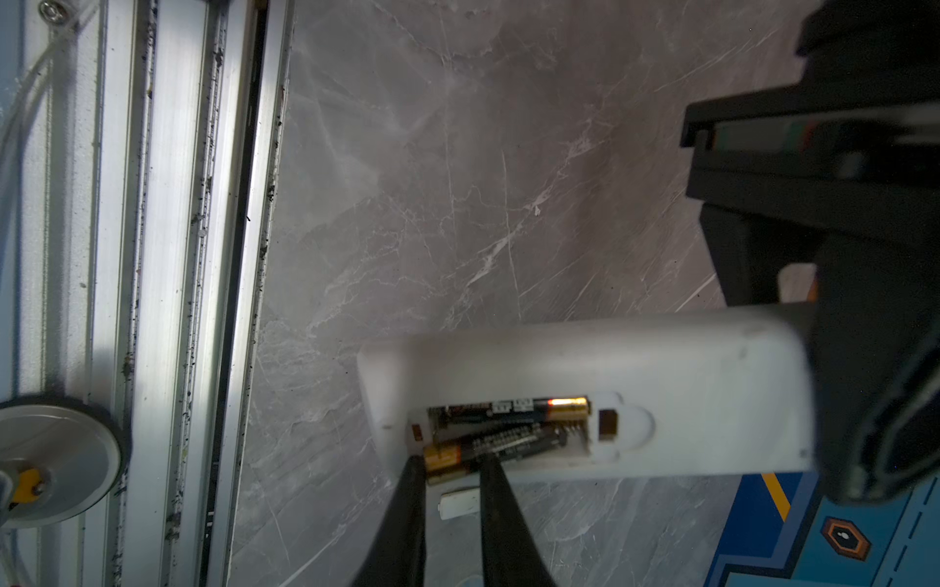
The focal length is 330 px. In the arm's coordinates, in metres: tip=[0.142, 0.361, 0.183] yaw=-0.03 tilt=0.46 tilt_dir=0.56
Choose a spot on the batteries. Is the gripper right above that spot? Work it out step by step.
Batteries: pixel (513, 406)
Where the gripper would land: (454, 472)
Error right in the picture ~ 0.015 m
Error up in the picture ~ 0.017 m
Picture right, in the arm's axes = (cos(yaw), sin(yaw)) = (cos(-0.03), sin(-0.03)) = (1.000, -0.030)
Picture up, in the arm's axes = (-sin(yaw), cos(yaw)) = (0.030, 1.000)
Move = error right * picture right + error up * picture up = 0.015 * (1.000, -0.030) + 0.017 * (0.030, 1.000) = (0.016, 0.017) m
Target = tip + move = (0.142, 0.361) + (0.016, 0.017) = (0.158, 0.378) m
Length of the move = sqrt(0.016**2 + 0.017**2) = 0.023 m
Lined up (within 0.02 m)? 0.023 >= 0.02, so no
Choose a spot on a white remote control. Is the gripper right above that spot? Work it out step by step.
White remote control: pixel (585, 356)
Where the gripper would land: (454, 472)
Error right in the picture ~ 0.032 m
Error up in the picture ~ 0.033 m
Picture right, in the arm's axes = (cos(yaw), sin(yaw)) = (cos(-0.03), sin(-0.03)) = (1.000, -0.030)
Picture up, in the arm's axes = (-sin(yaw), cos(yaw)) = (0.030, 1.000)
Move = error right * picture right + error up * picture up = 0.032 * (1.000, -0.030) + 0.033 * (0.030, 1.000) = (0.033, 0.032) m
Target = tip + move = (0.142, 0.361) + (0.033, 0.032) = (0.175, 0.393) m
Length of the move = sqrt(0.033**2 + 0.032**2) = 0.046 m
Lined up (within 0.02 m)? 0.046 >= 0.02, so no
